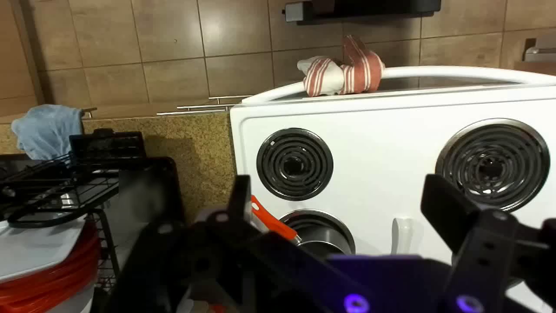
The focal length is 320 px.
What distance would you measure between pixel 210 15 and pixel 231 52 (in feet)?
0.66

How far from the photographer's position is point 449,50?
149.1cm

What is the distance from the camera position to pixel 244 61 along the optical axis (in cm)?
162.0

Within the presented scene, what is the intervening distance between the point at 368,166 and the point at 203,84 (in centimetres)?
111.9

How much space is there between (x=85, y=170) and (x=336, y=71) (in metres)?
0.71

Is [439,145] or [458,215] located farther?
[439,145]

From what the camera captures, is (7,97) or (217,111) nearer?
(217,111)

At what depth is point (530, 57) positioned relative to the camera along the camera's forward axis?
56.76 inches

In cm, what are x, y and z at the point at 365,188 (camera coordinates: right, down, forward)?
(23.5, 8.5, 87.3)

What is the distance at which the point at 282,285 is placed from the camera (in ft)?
0.27

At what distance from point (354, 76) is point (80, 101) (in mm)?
1618

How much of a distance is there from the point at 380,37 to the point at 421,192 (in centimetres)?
93.5

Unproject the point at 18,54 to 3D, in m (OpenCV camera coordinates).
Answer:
(-1.280, -0.504, 1.563)

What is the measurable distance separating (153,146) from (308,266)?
3.060 feet

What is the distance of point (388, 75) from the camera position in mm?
881

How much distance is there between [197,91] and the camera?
5.543 feet

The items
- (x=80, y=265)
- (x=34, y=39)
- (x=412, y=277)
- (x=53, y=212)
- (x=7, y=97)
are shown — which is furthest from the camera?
(x=34, y=39)

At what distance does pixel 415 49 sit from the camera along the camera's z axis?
59.24 inches

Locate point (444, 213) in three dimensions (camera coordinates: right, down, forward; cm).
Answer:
(7.3, 2.5, 14.1)

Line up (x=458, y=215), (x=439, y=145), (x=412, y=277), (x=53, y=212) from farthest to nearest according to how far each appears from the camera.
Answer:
1. (x=439, y=145)
2. (x=53, y=212)
3. (x=458, y=215)
4. (x=412, y=277)

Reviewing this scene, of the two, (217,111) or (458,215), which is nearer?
(458,215)

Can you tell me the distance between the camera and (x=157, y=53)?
167.2 centimetres

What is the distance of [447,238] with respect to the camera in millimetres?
139
